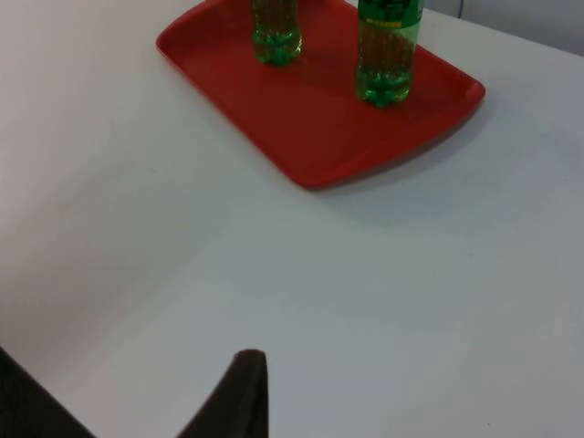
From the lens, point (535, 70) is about 0.668m away.
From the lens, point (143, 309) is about 0.468m away.
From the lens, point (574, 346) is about 0.429m away.
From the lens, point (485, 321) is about 0.445m away.
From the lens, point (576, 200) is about 0.529m away.
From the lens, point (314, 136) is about 0.601m away.
